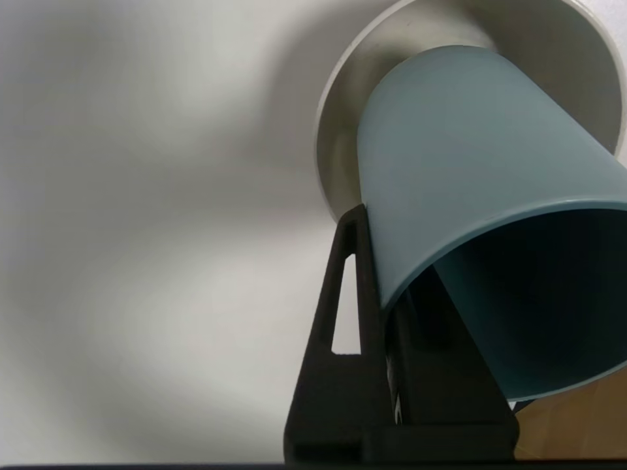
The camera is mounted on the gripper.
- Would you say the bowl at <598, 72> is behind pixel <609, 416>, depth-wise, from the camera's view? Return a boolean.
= False
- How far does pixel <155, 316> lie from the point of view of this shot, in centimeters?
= 29.6
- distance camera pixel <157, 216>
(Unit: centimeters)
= 25.7
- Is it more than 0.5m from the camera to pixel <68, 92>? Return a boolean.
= False
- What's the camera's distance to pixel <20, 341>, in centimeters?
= 32.1
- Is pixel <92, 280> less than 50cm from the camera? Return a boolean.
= True
